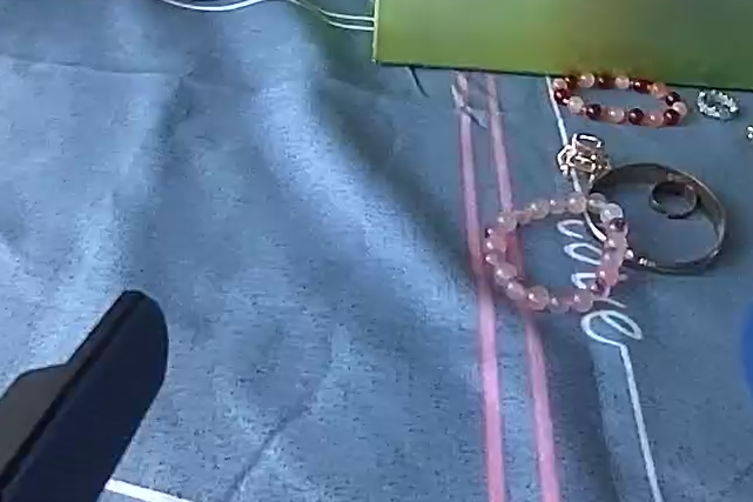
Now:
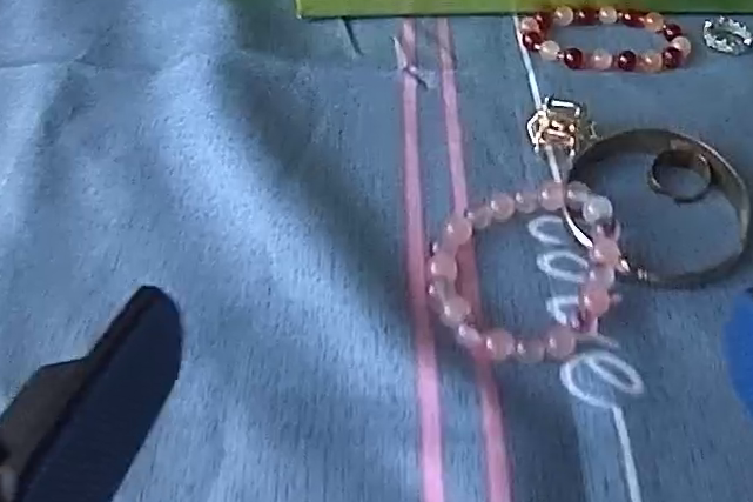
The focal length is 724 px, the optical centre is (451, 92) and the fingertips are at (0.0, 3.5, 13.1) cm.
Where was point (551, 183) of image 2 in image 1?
[576, 196]
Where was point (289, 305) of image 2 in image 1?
[380, 262]
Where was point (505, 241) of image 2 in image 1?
[541, 233]
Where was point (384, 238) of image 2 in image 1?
[451, 223]
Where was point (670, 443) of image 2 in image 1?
[663, 374]
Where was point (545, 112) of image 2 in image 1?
[574, 145]
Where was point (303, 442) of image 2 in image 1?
[393, 353]
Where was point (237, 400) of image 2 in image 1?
[341, 323]
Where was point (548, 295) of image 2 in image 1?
[572, 271]
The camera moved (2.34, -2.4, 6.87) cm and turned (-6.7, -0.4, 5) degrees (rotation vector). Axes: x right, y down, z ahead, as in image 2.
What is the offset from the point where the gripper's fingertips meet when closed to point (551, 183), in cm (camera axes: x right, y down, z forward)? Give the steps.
In image 1: (576, 196)
Lens distortion: small
With the camera's turn undone = (576, 196) rotated by (6.7, 0.4, -5) degrees = (585, 99)
Shift in y = 99 - 183 = -84 px
Pixels from centre = 99 - 92 = 7 px
Depth = (focal length * move down - pixels from centre * move ahead) / shift = (724 * (-2.4) - 7 * 6.87) / (-84) = (-1737.6 - 48.09) / (-84) = -1785.69 / (-84) = 21.3 cm
Right of the camera = (x - centre x) * depth / focal length = (551 - 451) * 21.3 / 724 = 2.9 cm
Down from the camera = (y - centre y) * depth / focal length = (183 - 92) * 21.3 / 724 = 2.7 cm
Offset = (right, down, depth) - fingertips = (2.9, 2.7, 21.3) - (0.0, 3.5, 13.1) = (2.9, -0.8, 8.2) cm
Would the fingertips close on that exact spot? no
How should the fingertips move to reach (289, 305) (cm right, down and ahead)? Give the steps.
In image 1: (380, 262)
Lens distortion: small
With the camera's turn undone = (380, 262) rotated by (6.7, 0.4, -5) degrees = (398, 180)
Shift in y = 180 - 305 = -125 px
Pixels from centre = 180 - 92 = 88 px
Depth = (focal length * move down - pixels from centre * move ahead) / shift = (724 * (-2.4) - 88 * 6.87) / (-125) = (-1737.6 - 604.56) / (-125) = -2342.16 / (-125) = 18.7 cm
Right of the camera ≈ -4.4 cm
Down from the camera ≈ 5.8 cm
Offset = (right, down, depth) - fingertips = (-4.4, 5.8, 18.7) - (0.0, 3.5, 13.1) = (-4.4, 2.3, 5.6) cm
Would the fingertips close on that exact spot? no
